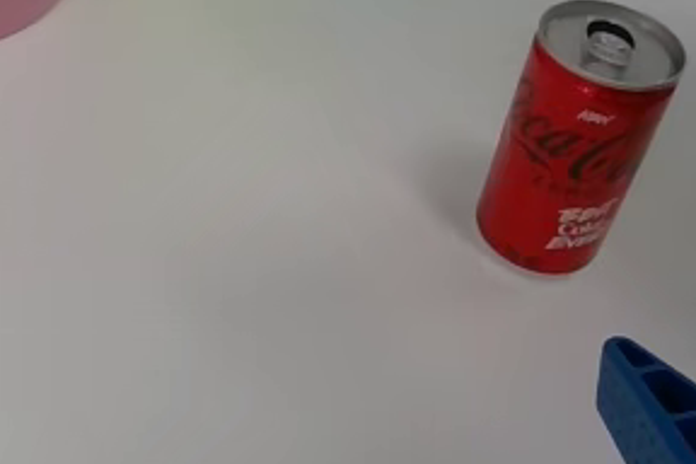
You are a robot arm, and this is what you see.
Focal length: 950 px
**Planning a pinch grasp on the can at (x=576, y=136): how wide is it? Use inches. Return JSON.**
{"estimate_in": 2.0}

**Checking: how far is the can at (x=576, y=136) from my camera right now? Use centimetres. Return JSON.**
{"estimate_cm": 33.6}

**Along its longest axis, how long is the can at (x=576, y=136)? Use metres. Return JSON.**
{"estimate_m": 0.110}

